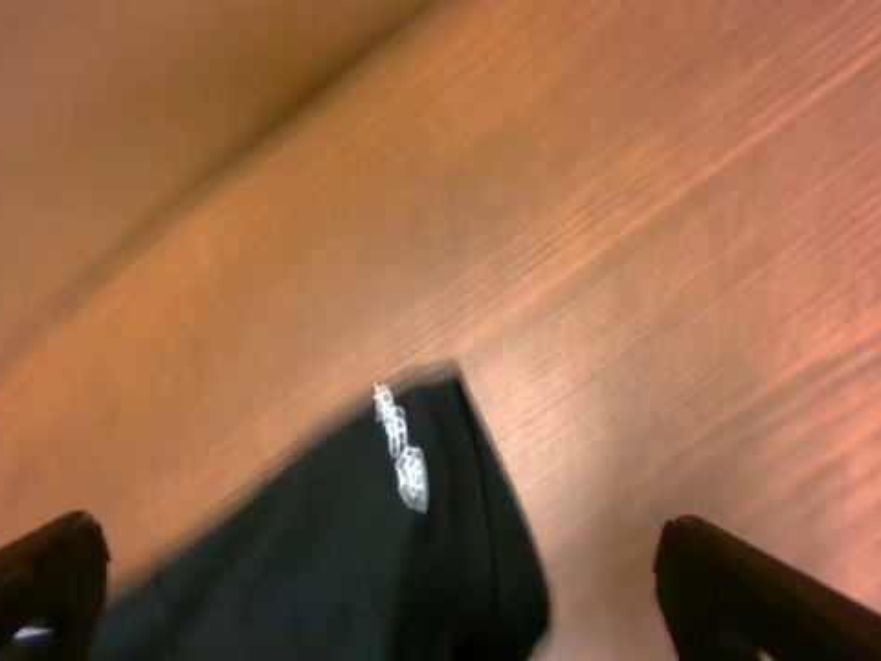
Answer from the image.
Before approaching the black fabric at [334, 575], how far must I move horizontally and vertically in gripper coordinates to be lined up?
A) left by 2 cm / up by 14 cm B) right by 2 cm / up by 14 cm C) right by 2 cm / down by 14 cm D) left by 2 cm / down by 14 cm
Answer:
D
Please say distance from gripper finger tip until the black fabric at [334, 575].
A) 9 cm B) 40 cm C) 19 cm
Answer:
C
